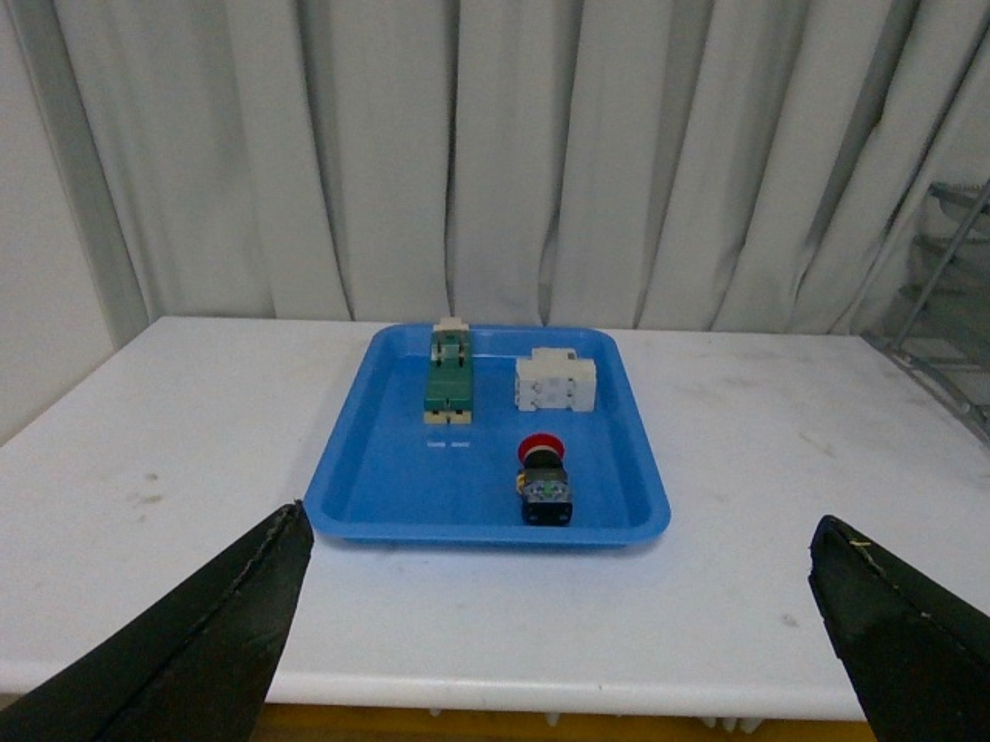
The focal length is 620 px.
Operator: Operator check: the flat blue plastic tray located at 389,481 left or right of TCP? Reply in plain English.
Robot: The flat blue plastic tray located at 389,481 is positioned to the gripper's left.
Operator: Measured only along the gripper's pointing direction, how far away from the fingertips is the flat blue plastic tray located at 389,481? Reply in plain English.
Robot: The fingertips would come level with the flat blue plastic tray located at 389,481 after a forward move of 12.8in.
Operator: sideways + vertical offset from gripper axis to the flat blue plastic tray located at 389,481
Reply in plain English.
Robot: The alignment correction needed for the flat blue plastic tray located at 389,481 in the end effector's frame is 3.8in left and 10.3in down.
